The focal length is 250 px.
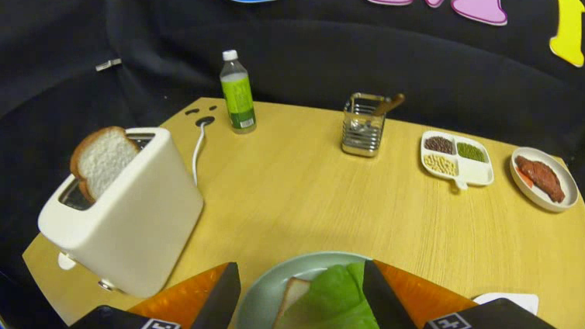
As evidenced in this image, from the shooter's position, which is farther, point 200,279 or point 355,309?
point 355,309

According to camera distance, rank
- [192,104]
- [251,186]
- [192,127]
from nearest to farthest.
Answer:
1. [251,186]
2. [192,127]
3. [192,104]

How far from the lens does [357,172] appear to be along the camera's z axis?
0.448 m

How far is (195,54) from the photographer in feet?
2.358

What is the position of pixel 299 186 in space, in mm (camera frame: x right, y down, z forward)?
(13, 44, 437)

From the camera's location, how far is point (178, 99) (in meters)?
0.881

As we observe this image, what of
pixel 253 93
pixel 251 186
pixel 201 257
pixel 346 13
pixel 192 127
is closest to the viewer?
pixel 201 257

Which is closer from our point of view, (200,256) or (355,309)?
(355,309)

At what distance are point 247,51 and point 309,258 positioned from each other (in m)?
0.641

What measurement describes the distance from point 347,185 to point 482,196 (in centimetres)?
25.2

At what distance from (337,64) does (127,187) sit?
56.9 centimetres

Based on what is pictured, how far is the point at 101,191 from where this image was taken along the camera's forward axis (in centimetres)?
22.2

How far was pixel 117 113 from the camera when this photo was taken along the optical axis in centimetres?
81.8

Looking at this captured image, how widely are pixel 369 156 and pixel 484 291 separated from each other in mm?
347

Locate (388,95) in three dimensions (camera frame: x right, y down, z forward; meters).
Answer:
(0.246, -0.205, 0.605)

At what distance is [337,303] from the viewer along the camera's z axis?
23.2cm

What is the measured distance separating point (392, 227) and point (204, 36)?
2.518 feet

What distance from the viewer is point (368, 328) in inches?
7.97

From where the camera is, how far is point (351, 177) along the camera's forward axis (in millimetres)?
442

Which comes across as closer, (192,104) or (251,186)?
(251,186)

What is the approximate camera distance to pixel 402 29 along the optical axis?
0.472 m

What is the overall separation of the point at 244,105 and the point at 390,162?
344mm

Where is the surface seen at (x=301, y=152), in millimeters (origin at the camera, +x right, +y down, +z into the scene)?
(18, -28, 517)
